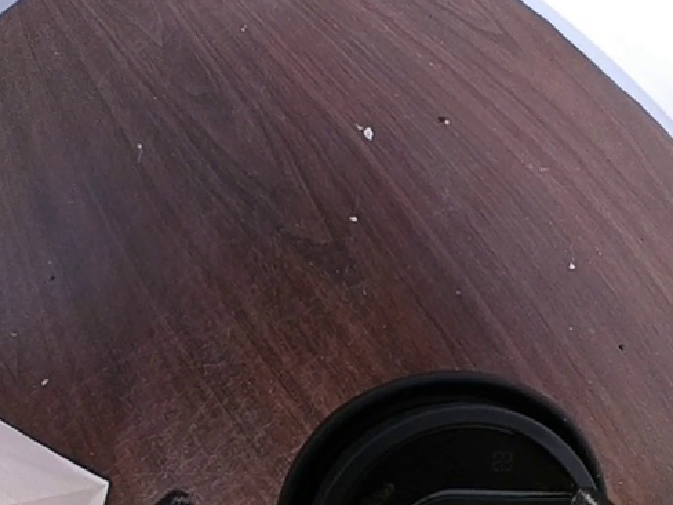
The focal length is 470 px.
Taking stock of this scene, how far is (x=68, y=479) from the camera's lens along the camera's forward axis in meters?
0.21

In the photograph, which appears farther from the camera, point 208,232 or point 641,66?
point 641,66

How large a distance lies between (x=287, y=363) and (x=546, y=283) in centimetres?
14.2

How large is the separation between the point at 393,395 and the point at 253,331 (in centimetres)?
13.5

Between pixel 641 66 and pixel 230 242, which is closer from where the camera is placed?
pixel 230 242

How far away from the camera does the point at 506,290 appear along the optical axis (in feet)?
0.76

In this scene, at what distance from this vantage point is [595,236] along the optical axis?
240 mm

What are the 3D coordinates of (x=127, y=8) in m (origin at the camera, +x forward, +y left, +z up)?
(0.322, 0.173, 0.198)

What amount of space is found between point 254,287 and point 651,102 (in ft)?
0.99

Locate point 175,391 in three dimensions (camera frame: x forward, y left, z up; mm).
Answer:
(223, 83, -70)

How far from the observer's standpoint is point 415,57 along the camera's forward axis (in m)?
0.29

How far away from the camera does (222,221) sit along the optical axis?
0.830ft

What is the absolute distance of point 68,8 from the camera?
1.090 feet

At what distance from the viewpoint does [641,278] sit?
0.755 feet

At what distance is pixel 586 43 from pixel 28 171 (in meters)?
0.41

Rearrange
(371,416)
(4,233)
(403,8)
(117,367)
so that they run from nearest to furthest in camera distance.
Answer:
1. (371,416)
2. (117,367)
3. (4,233)
4. (403,8)

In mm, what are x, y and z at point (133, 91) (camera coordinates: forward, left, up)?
(290, 141, 110)

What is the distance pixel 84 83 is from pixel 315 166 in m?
0.19

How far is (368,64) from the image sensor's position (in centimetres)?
28.5

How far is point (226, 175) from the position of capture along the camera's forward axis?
0.26 metres

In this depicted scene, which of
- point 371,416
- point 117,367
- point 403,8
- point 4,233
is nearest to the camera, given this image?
point 371,416

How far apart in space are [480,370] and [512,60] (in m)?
0.21

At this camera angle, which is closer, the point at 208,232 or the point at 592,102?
the point at 208,232
